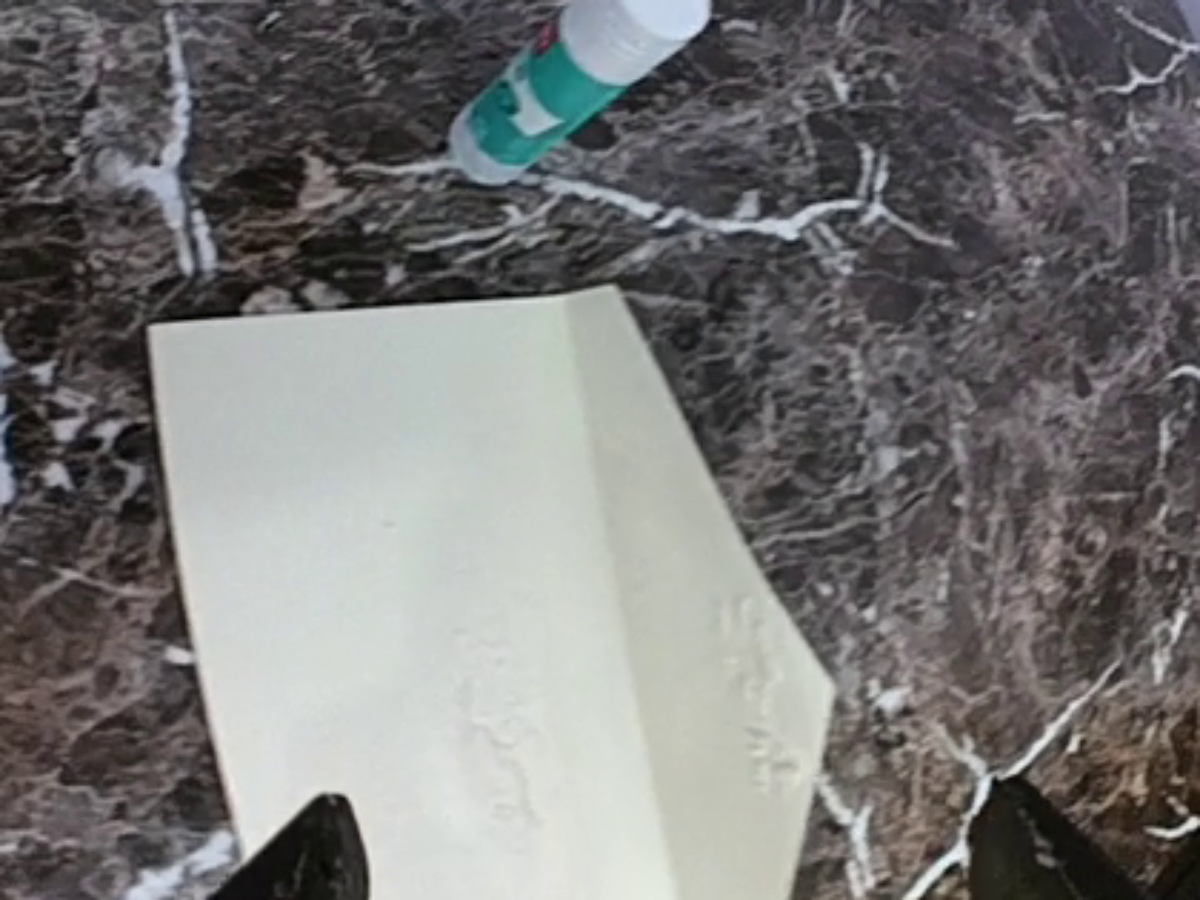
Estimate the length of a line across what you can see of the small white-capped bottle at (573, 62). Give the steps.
Actual size ≈ 2.2 cm
Endpoints: (544, 26), (606, 101)
Size in pixels = √((606 − 544)² + (101 − 26)²) = 97 px
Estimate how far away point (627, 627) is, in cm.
25.4
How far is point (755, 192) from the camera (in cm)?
31.6
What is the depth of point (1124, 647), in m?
0.379
